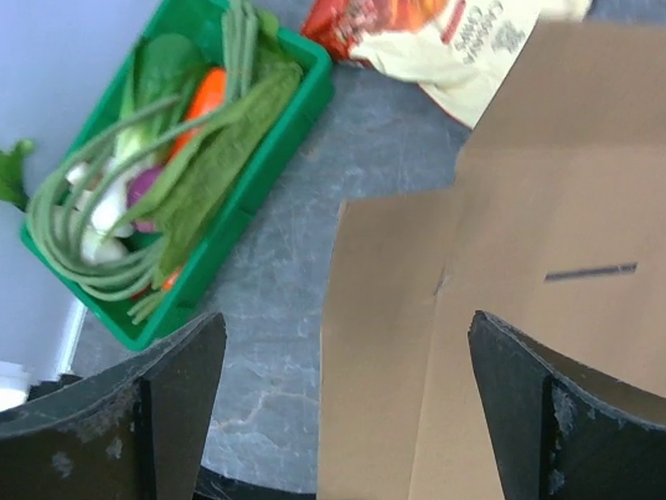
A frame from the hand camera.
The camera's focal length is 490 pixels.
What distance is the cream-and-red snack bag @ (454, 37) from the camera at in cm? Reply in plain English. Answer: Maybe 48.9cm.
Depth estimate for the spot at (251, 50), please. [cm] Reply in plain English. Answer: About 52.3cm.
the spot at (357, 92) further than 40cm from cam Answer: Yep.
Is it more than 20cm from the camera to the spot at (190, 268)? Answer: Yep.
Which is more close to camera, the spot at (448, 396) or the spot at (176, 305)? Reply in plain English. Answer: The spot at (448, 396) is closer.
Tell me how far into the scene the spot at (210, 94) sits, measured from the camera. [cm] Reply in plain English. Answer: 55.9cm from the camera.
What is the distance between the spot at (357, 92) and the cream-and-red snack bag @ (454, 37), measured point to point in cm? Reply in plain English. Answer: About 11.5cm.
From this vantage point, how far off is the spot at (29, 63) in cm? Reply in plain English. Answer: Looks like 58.7cm.
